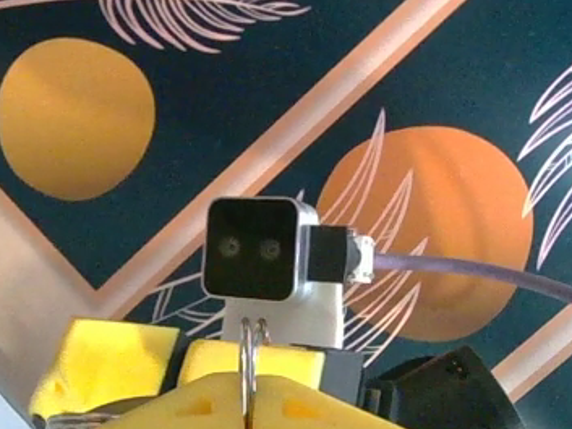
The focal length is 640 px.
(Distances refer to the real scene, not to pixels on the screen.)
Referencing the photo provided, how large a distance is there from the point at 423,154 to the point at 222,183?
214 mm

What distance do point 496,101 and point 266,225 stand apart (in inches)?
19.24

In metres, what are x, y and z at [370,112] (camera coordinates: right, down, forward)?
(0.087, -0.107, 0.675)

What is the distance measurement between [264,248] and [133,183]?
0.47 m

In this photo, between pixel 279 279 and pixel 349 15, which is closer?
pixel 279 279

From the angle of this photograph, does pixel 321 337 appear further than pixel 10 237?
No

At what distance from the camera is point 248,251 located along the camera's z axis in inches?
10.05

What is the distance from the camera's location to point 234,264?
256 millimetres

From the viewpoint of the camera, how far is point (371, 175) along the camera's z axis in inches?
26.96

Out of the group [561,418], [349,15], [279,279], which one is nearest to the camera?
[279,279]

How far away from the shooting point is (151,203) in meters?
0.69

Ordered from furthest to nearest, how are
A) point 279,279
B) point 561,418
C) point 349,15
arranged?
point 561,418
point 349,15
point 279,279

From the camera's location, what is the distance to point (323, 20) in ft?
2.17

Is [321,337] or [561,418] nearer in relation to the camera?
[321,337]

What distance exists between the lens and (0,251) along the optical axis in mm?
699

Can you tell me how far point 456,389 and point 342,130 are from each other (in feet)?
1.39

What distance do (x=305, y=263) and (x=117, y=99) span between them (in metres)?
0.48

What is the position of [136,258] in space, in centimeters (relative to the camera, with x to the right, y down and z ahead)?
(-16.5, 4.8, 70.0)

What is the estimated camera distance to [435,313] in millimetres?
705

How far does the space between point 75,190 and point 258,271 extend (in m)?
0.49

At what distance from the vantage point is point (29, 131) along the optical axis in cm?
68.1

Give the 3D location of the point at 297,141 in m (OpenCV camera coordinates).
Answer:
(0.011, -0.078, 0.680)

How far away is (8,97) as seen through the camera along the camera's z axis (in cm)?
67.6
